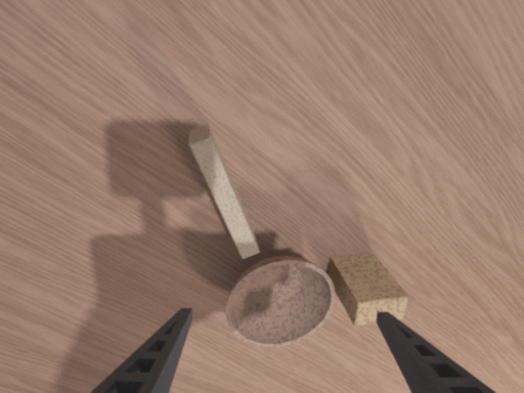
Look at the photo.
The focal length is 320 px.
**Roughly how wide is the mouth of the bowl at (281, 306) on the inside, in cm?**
approx. 7.4 cm

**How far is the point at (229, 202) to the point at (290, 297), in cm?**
approx. 11.7 cm

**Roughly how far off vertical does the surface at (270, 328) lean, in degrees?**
approx. 32°

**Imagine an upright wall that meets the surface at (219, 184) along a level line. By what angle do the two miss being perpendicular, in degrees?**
approx. 0°

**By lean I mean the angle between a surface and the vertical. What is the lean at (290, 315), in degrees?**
approx. 39°

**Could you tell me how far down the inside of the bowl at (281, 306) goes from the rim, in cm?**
approx. 2.5 cm

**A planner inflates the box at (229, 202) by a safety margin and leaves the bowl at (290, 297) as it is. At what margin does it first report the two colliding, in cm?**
approx. 1.3 cm

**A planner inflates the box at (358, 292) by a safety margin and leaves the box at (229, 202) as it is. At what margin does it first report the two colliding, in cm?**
approx. 7.0 cm

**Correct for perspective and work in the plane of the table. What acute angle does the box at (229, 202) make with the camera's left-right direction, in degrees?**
approx. 71°

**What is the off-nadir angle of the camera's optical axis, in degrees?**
approx. 27°

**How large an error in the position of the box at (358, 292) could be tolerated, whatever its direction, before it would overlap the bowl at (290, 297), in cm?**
approx. 0.5 cm

